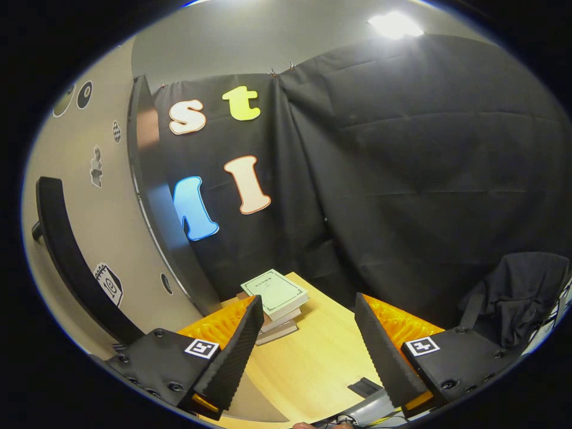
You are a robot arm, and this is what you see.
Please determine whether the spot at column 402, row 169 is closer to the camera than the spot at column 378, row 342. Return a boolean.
False
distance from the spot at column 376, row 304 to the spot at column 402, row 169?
Roughly 64.6 cm in a straight line.
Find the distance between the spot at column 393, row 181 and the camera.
Roughly 62.5 cm.
